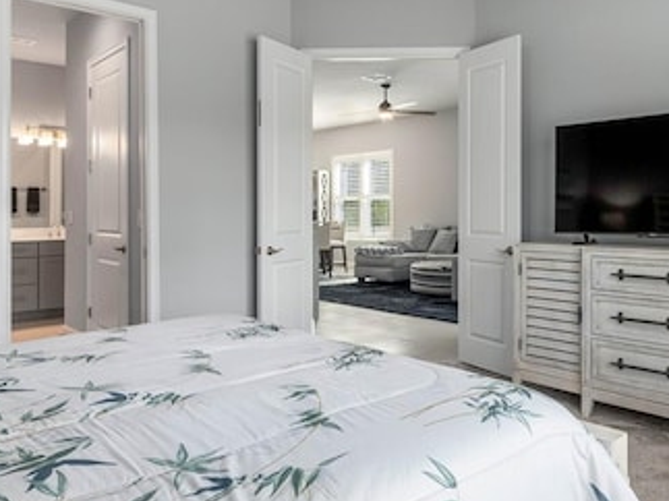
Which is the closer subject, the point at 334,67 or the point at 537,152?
the point at 537,152

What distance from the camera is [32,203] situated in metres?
6.59

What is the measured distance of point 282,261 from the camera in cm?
420

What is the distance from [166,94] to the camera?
379 cm

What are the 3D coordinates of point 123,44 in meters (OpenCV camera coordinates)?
(-1.48, -1.46, 4.32)

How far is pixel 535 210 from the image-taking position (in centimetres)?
413

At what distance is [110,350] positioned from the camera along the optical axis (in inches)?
80.4

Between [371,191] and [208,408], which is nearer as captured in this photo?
[208,408]

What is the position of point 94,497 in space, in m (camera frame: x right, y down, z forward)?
(-0.39, 0.41, 1.03)

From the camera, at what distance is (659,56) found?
3481 mm

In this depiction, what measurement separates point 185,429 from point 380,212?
1012 cm

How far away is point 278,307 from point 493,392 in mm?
2738

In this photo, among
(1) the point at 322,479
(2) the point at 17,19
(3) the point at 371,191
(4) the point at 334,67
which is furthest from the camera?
(3) the point at 371,191

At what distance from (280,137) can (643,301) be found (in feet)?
8.07

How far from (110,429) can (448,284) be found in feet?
21.6

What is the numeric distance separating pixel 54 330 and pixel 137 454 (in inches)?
196

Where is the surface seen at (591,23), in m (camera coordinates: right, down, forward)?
(1.64, -1.44, 3.80)

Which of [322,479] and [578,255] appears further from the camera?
[578,255]

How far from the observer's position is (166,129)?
12.5 feet

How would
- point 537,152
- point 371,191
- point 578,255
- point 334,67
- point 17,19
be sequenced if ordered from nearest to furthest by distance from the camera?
1. point 578,255
2. point 537,152
3. point 17,19
4. point 334,67
5. point 371,191

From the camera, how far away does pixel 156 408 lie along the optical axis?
146 centimetres

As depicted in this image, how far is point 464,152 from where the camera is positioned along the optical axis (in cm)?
433

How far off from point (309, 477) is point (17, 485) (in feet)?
1.63
